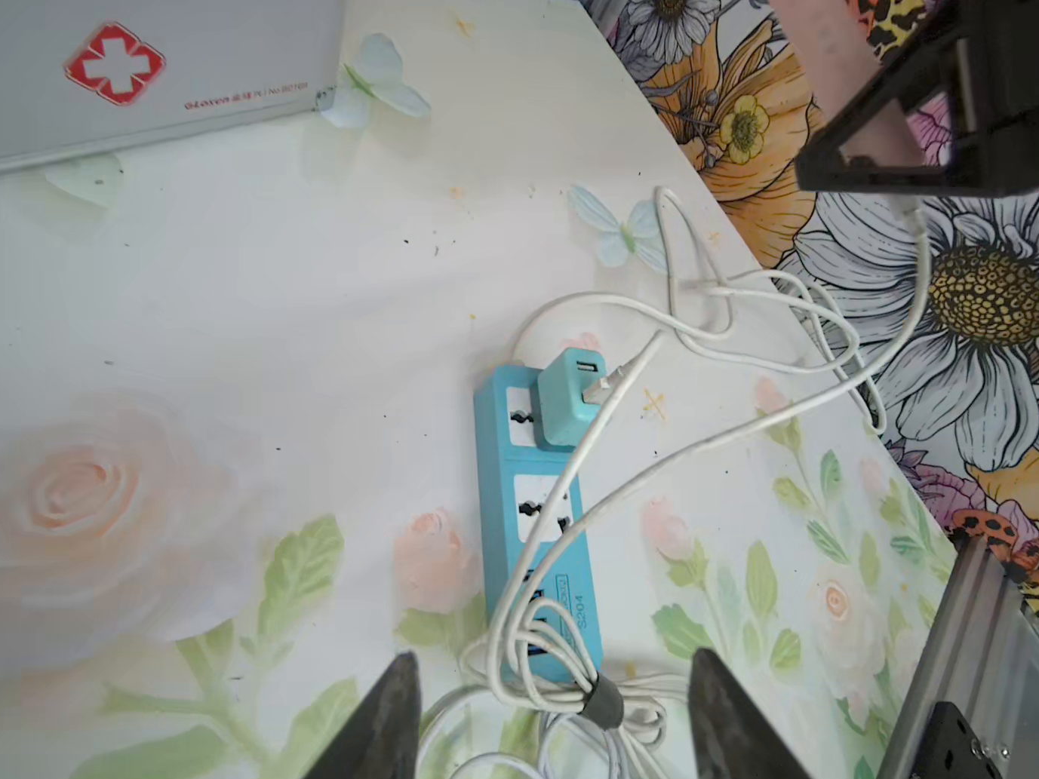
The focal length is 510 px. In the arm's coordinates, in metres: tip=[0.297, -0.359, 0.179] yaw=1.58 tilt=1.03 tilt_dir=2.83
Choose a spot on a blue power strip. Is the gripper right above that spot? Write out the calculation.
Blue power strip: at (518, 461)
Spot straight below the gripper: (382, 679)
Gap right in the image ~ 0.053 m
Gap up in the image ~ 0.102 m
Image right, in the arm's axes = (cos(yaw), sin(yaw)) = (cos(1.58), sin(1.58)) = (-0.009, 1.000)
Image up, in the arm's axes = (-sin(yaw), cos(yaw)) = (-1.000, -0.009)
Move = gap right * image right + gap up * image up = 0.053 * (-0.009, 1.000) + 0.102 * (-1.000, -0.009) = (-0.102, 0.052) m
Goal = tip + move = (0.297, -0.359) + (-0.102, 0.052) = (0.195, -0.307) m
Length of the move = sqrt((-0.102)**2 + 0.052**2) = 0.114 m
Lined up (within 0.02 m)? 0.114 >= 0.02, so no
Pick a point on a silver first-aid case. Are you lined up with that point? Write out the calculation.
Silver first-aid case: at (15, 59)
Spot straight below the gripper: (382, 679)
Gap right in the image ~ -0.195 m
Gap up in the image ~ 0.217 m
Image right, in the arm's axes = (cos(yaw), sin(yaw)) = (cos(1.58), sin(1.58)) = (-0.009, 1.000)
Image up, in the arm's axes = (-sin(yaw), cos(yaw)) = (-1.000, -0.009)
Move = gap right * image right + gap up * image up = -0.195 * (-0.009, 1.000) + 0.217 * (-1.000, -0.009) = (-0.215, -0.197) m
Goal = tip + move = (0.297, -0.359) + (-0.215, -0.197) = (0.082, -0.556) m
Length of the move = sqrt((-0.215)**2 + (-0.197)**2) = 0.292 m
Lined up (within 0.02 m)? 0.292 >= 0.02, so no
